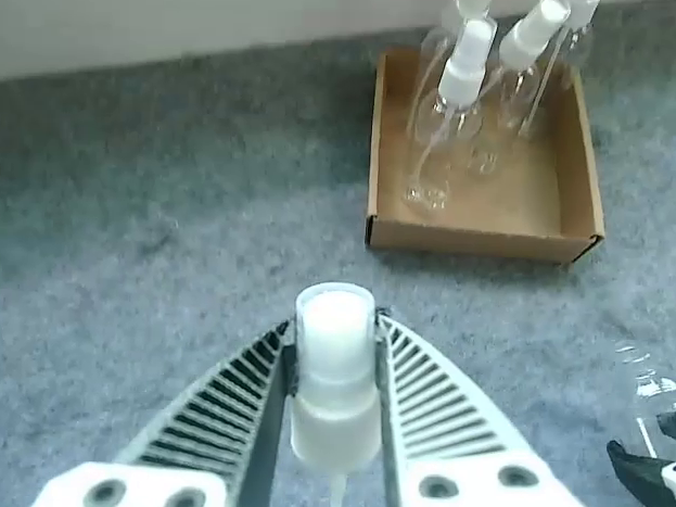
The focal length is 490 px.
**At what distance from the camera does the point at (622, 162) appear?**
14.8 inches

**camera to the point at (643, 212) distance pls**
14.1 inches

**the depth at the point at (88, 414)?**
12.3 inches

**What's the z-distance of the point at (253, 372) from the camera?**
4.2 inches

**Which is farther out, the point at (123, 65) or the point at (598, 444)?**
the point at (123, 65)

